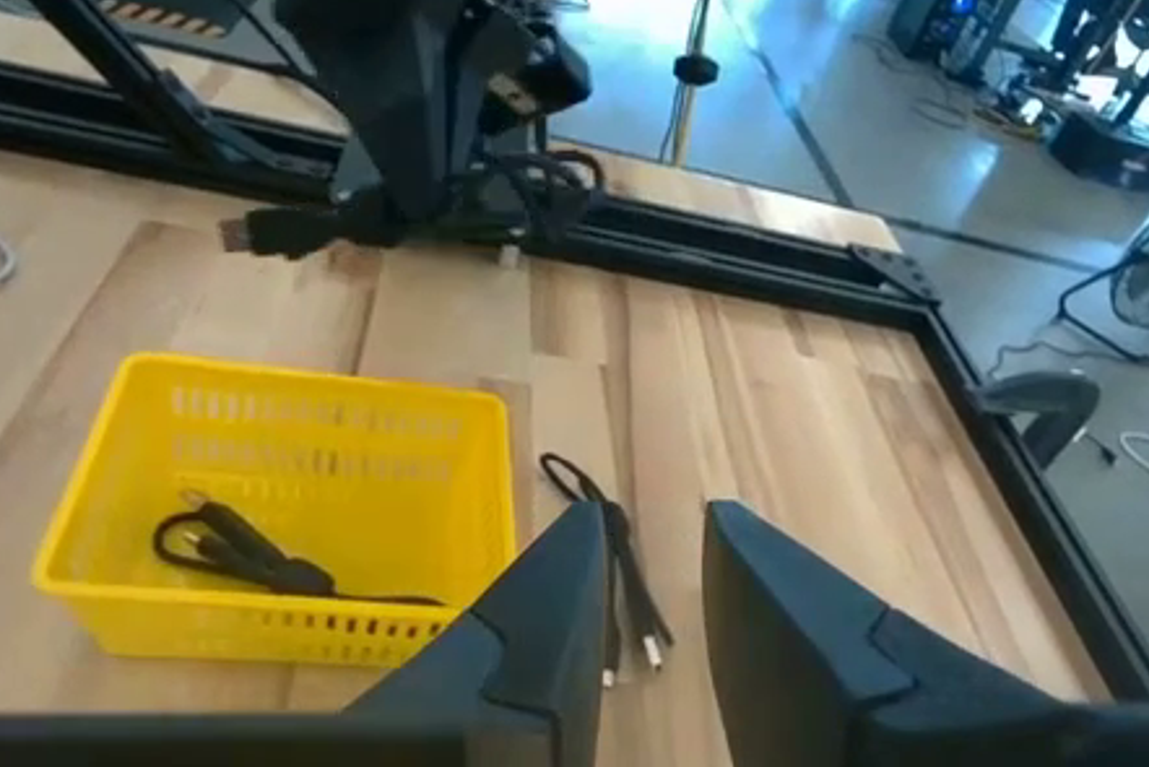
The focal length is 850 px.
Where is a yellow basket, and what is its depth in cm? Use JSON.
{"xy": [360, 464], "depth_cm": 37.2}
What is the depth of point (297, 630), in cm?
28.5
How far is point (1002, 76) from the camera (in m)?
4.57
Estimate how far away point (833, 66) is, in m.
4.18
